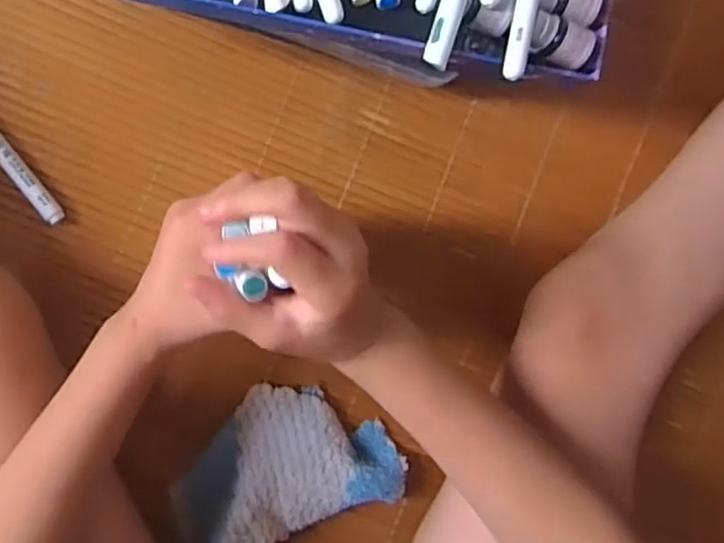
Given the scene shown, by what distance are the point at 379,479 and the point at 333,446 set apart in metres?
0.034

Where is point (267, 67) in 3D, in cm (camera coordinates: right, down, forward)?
(-6.4, -13.5, 42.0)

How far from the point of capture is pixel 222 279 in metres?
0.270

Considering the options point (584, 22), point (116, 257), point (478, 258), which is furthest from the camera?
point (478, 258)

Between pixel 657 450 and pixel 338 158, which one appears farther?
pixel 657 450

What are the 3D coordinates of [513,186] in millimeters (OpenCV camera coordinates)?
(99, -59, 463)

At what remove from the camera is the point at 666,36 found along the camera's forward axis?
0.487 m

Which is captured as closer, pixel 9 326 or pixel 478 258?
pixel 9 326

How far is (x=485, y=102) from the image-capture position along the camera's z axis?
455 millimetres

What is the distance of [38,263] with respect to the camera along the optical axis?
1.250 ft

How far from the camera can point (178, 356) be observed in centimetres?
40.5

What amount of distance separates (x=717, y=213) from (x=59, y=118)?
391 mm

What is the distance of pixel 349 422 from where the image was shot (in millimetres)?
434

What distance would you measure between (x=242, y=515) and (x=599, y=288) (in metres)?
0.242

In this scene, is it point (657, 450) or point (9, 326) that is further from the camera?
point (657, 450)

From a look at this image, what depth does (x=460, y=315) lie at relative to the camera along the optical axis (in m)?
0.456

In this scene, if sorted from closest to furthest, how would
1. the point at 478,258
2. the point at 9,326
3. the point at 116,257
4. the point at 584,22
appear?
the point at 9,326 < the point at 584,22 < the point at 116,257 < the point at 478,258

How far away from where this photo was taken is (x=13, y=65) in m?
0.375

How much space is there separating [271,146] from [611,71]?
0.246 m

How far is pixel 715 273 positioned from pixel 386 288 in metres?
0.181

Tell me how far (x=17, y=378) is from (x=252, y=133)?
0.684 ft

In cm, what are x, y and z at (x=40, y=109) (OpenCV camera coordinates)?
(-20.4, -10.3, 37.9)

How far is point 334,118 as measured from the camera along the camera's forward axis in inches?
16.95
